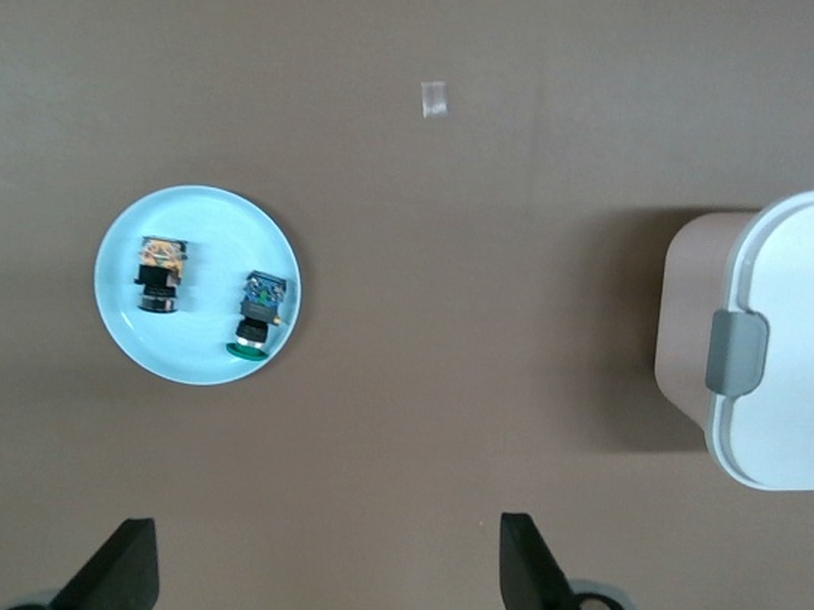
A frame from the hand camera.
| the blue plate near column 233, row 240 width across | 18.6 cm. |
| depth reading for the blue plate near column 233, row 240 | 53.4 cm. |
